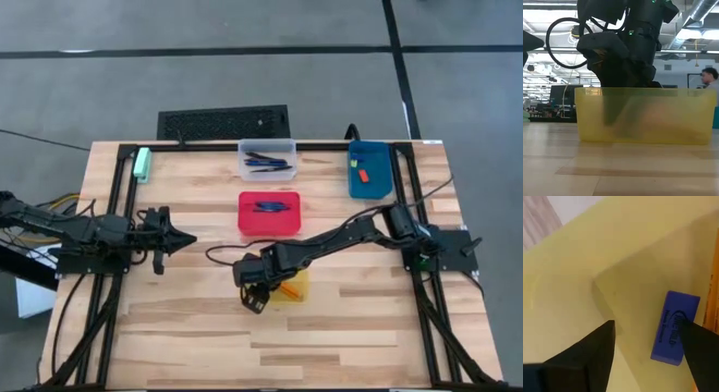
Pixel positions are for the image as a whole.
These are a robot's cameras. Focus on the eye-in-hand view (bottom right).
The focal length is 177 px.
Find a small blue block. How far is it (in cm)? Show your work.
Location: (675, 327)
Edge pixels: (665, 362), (683, 294)
Span in pixels = √((683 - 665)² + (362 - 294)²) = 70 px
Physical span ≈ 4.3 cm
Distance from the camera = focal length × physical span / span in pixels = 177 × 4.3 / 70 = 10.9 cm
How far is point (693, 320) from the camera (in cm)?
10.2
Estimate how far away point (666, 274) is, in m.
0.105
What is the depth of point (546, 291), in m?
0.124
